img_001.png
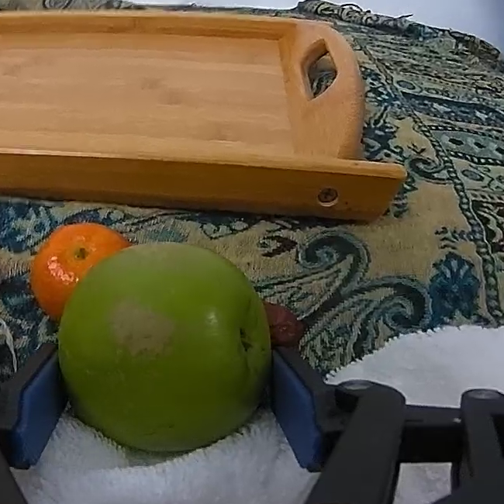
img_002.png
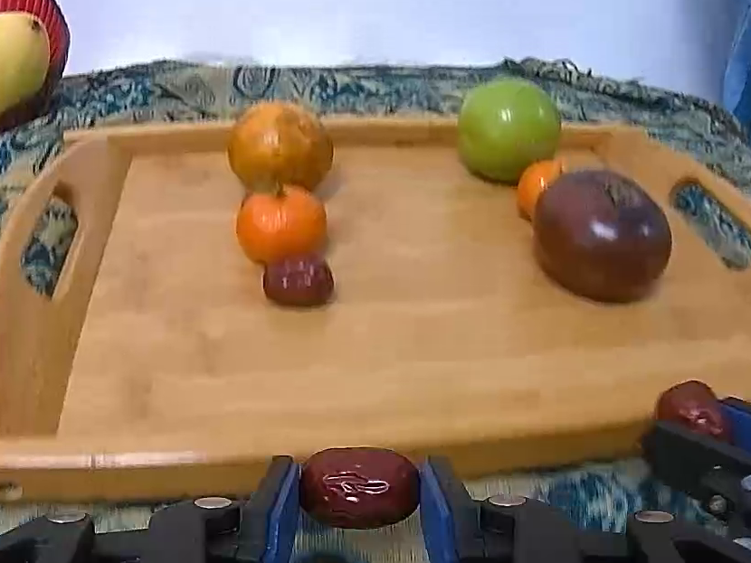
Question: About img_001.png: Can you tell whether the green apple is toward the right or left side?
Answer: left

